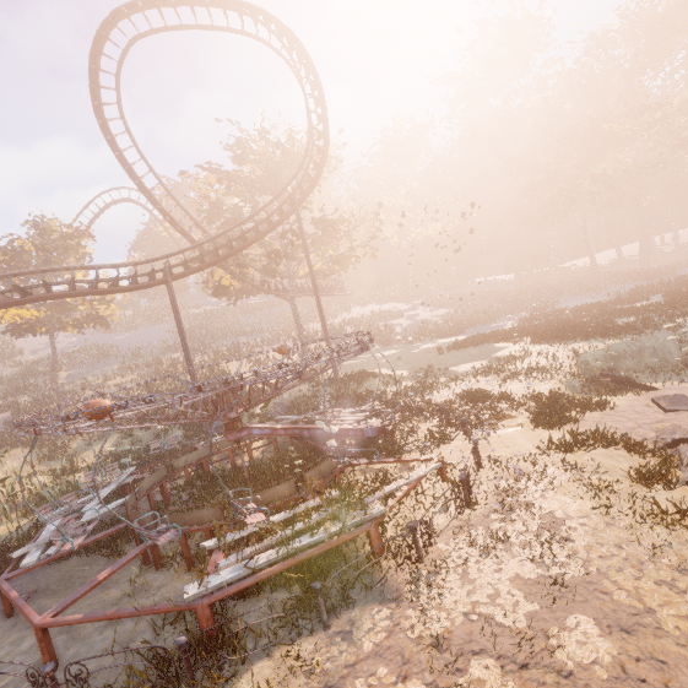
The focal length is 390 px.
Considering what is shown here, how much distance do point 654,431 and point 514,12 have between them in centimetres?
7012

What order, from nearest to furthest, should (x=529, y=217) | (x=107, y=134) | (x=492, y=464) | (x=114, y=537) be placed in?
(x=492, y=464) → (x=114, y=537) → (x=107, y=134) → (x=529, y=217)

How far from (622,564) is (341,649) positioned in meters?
4.49

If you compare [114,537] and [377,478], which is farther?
[114,537]

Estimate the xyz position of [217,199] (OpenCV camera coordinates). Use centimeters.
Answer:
(-1052, -1206, 3297)

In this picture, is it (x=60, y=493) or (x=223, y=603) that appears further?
(x=60, y=493)

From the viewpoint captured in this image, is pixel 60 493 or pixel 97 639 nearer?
pixel 97 639

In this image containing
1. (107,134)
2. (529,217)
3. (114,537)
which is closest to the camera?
(114,537)

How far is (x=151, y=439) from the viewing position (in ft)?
77.9

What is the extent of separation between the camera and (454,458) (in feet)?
36.8

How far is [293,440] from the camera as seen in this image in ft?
55.1

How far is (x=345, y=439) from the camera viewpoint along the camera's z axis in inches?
553

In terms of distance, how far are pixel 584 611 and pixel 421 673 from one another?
237cm

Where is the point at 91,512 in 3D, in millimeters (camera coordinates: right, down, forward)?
(-7507, 5010, 11821)

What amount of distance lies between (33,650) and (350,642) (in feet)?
21.4

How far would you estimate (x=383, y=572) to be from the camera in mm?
7105

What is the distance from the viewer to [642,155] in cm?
6240

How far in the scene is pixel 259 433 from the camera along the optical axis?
12466 mm

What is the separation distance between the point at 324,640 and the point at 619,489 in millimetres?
6413

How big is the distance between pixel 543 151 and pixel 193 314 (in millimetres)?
62135

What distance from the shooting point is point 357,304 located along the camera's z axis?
63496 mm

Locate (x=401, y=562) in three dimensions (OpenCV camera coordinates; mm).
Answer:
(1075, 4052, 7258)

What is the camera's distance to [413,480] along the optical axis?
891 cm
